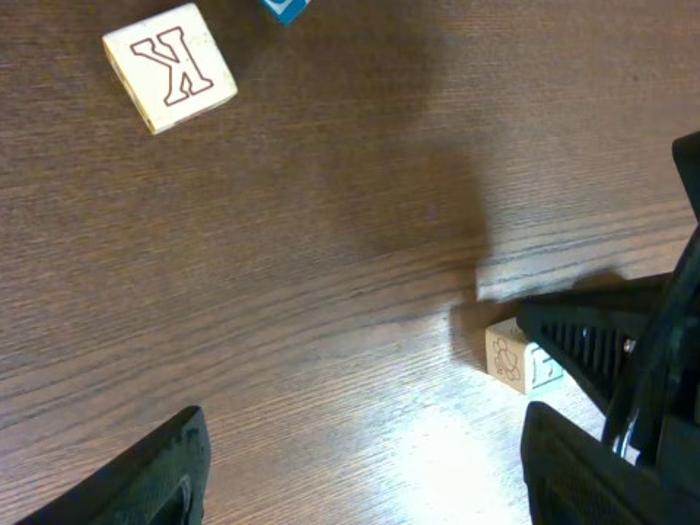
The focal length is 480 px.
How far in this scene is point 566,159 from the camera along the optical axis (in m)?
0.27

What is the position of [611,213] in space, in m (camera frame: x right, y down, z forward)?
(0.165, -0.031, 0.290)

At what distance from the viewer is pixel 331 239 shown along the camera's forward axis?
21.8 centimetres

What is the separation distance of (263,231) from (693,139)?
0.16m

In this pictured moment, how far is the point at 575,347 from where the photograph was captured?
216mm

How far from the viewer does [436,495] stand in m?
0.27

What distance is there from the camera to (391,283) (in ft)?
0.77

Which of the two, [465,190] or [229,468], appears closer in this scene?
[229,468]

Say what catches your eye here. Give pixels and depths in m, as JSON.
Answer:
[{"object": "end block", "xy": [514, 355], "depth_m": 0.241}]

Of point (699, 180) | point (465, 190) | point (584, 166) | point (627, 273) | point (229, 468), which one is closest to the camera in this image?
point (699, 180)

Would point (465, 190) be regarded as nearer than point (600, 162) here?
Yes

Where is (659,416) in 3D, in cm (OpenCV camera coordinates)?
(11.2, 5.6, 16.5)

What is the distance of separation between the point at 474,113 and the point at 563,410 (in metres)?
0.20

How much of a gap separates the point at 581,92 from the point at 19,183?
27.6 centimetres

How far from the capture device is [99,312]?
18.5 centimetres

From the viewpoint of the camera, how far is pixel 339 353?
0.23 metres

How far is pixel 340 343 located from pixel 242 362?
0.152 ft

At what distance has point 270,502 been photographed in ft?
0.74
